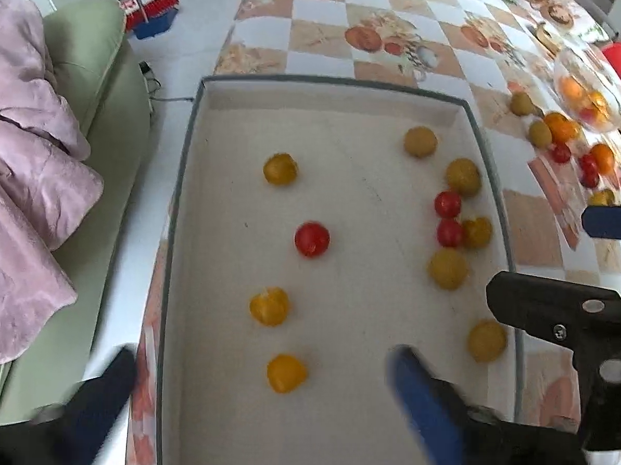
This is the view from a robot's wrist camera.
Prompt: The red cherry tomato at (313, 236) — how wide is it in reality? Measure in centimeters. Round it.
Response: Somewhere near 2 cm.

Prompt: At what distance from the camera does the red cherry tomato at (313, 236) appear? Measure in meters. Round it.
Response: Around 0.18 m.

